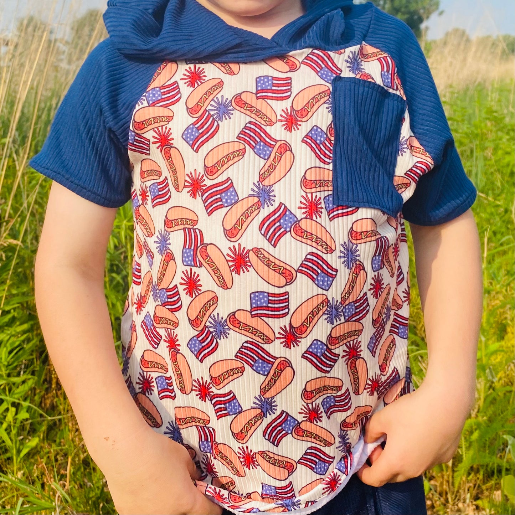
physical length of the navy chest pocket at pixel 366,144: 11.6 cm
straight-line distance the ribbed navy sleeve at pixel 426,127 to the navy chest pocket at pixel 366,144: 6.4 cm
